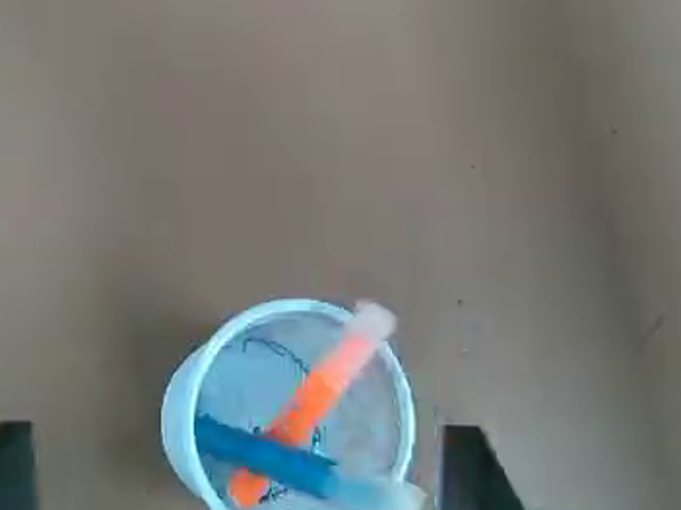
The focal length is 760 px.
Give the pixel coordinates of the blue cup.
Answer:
(200, 392)

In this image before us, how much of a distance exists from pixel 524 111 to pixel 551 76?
0.110 ft

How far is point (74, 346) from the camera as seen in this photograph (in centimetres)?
34.7

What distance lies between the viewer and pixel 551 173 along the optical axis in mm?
455

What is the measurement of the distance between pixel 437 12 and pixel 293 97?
4.42 inches

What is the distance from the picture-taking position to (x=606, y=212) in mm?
462

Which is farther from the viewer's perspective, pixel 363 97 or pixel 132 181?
pixel 363 97

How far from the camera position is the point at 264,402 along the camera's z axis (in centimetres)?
36.0

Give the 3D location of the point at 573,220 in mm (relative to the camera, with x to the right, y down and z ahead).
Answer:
(136, -21, 453)

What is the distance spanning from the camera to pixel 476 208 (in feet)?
1.422

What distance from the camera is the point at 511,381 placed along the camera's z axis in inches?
16.46

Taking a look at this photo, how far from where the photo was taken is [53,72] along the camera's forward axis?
36.8cm

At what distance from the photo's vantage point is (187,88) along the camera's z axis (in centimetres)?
39.1

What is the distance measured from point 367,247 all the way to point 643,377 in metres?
0.178

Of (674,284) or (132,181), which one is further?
(674,284)

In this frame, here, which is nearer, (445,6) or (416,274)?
(416,274)

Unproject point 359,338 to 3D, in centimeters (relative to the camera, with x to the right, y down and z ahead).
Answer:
(0.7, 3.1, 29.2)

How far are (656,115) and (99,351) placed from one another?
0.371 meters
